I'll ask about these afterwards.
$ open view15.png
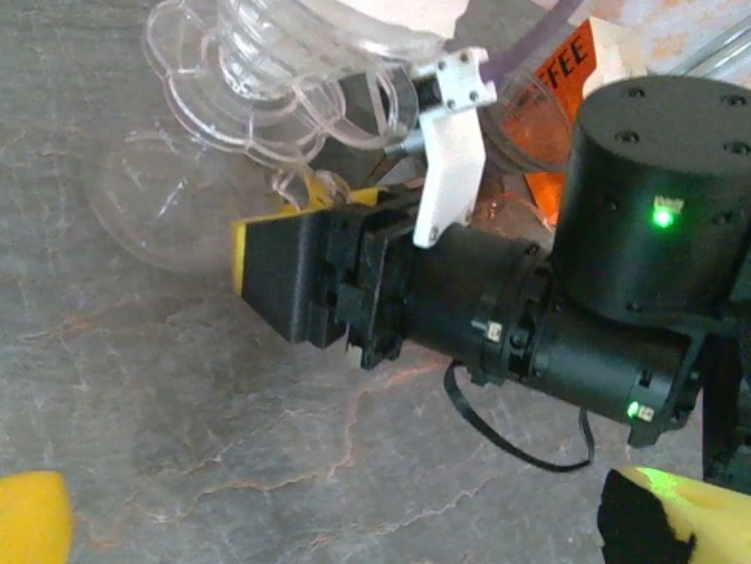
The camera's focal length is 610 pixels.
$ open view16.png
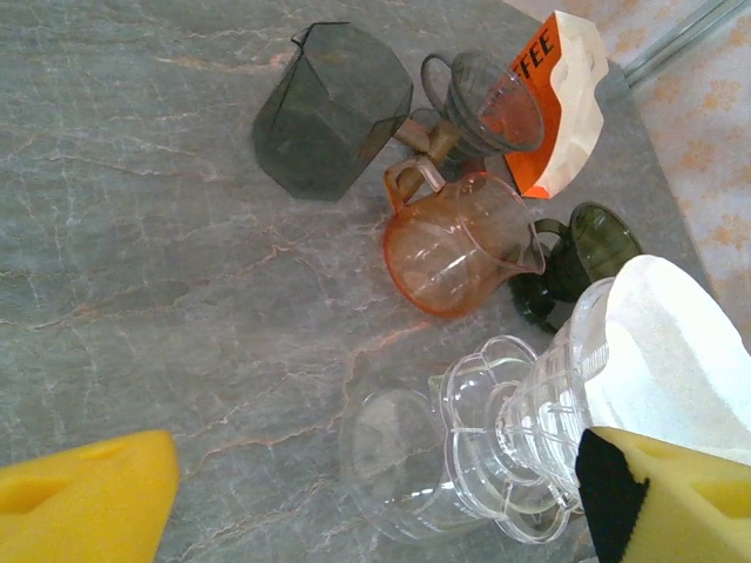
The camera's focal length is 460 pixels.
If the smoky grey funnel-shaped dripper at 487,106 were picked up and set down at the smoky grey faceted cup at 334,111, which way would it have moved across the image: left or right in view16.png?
left
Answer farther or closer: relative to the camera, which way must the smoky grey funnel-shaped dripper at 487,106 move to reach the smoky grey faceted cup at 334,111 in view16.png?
closer
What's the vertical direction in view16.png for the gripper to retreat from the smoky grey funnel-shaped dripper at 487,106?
down
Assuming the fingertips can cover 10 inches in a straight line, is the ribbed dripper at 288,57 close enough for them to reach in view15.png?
yes
